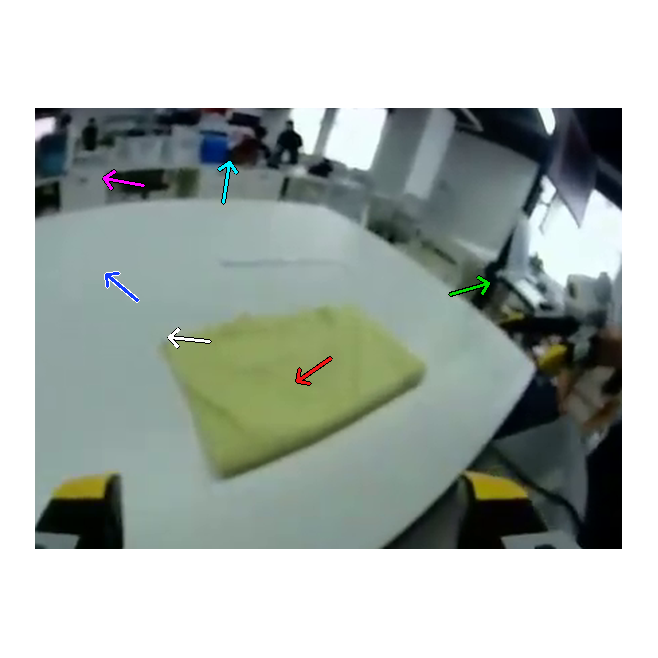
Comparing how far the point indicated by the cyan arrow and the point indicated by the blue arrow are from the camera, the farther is the point indicated by the cyan arrow.
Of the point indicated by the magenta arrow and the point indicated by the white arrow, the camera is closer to the point indicated by the white arrow.
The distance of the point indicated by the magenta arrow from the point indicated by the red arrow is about 2268 mm.
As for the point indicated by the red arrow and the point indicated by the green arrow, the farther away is the point indicated by the green arrow.
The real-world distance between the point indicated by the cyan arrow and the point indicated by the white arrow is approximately 2411 mm.
